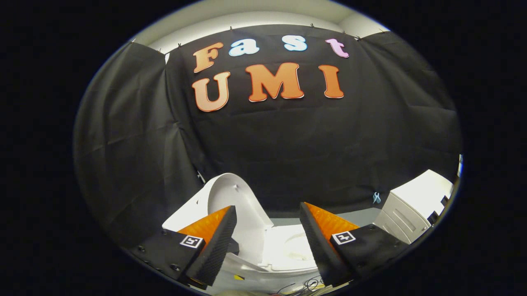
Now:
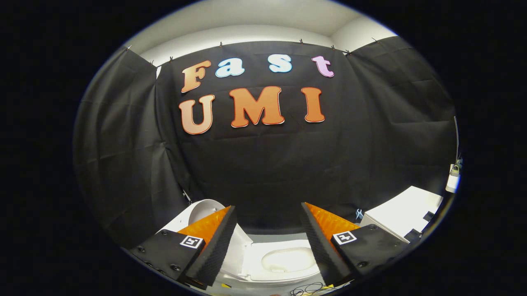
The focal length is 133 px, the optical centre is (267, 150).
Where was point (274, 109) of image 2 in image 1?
[293, 84]
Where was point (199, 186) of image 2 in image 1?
[215, 166]
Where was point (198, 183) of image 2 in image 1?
[214, 164]
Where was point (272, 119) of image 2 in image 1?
[291, 93]
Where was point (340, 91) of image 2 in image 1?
[356, 71]
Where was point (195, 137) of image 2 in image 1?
[210, 114]
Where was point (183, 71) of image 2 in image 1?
[194, 54]
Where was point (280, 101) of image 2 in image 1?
[298, 76]
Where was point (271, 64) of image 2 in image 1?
[285, 43]
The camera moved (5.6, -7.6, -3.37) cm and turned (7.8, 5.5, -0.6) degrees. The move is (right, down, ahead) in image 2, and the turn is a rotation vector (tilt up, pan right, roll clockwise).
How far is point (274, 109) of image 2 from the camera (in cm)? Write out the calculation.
In image 1: (293, 84)
Lens distortion: too large to triangulate
Depth by eye ≈ 93.5 cm
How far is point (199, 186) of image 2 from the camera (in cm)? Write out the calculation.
In image 1: (215, 166)
Lens distortion: too large to triangulate
Depth by eye ≈ 107.5 cm
